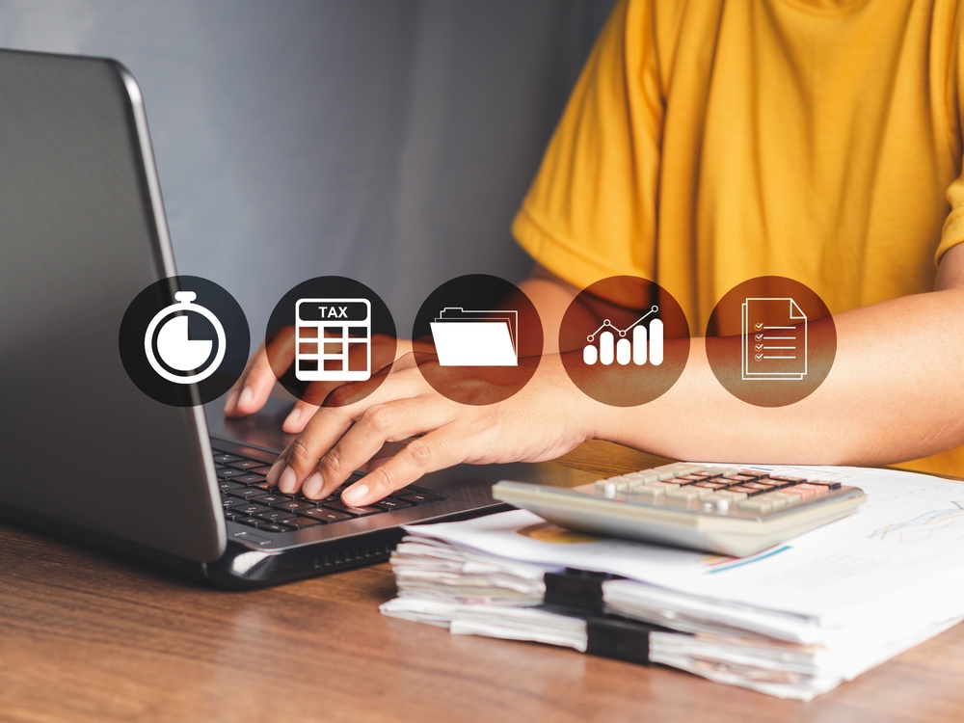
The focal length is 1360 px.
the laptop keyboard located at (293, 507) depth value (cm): 69.3
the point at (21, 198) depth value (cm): 60.8
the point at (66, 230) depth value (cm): 59.4
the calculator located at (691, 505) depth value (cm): 58.3
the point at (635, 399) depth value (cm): 80.6
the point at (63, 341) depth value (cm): 61.7
